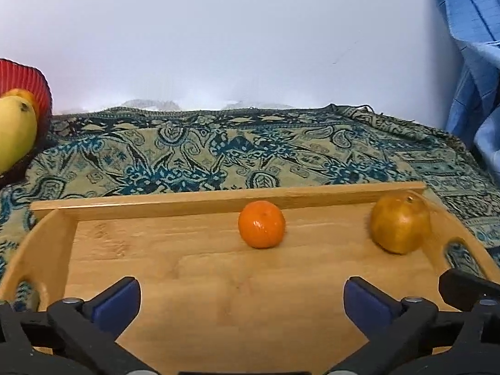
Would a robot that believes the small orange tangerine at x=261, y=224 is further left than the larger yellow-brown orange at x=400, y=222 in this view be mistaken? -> No.
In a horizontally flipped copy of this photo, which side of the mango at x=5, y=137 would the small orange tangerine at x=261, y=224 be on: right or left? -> Left.
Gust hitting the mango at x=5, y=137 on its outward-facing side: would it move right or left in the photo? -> Right.
